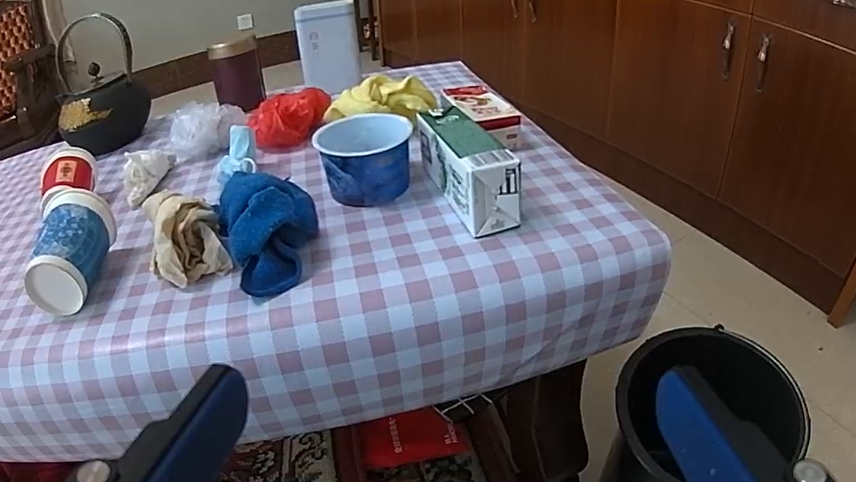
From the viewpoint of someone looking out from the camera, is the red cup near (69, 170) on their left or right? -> left
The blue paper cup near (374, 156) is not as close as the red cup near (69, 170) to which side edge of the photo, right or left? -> left
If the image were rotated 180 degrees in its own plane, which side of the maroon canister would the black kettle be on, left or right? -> right
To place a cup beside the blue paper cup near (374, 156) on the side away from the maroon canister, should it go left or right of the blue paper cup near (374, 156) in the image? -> right
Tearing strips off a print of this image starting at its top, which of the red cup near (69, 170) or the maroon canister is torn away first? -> the maroon canister
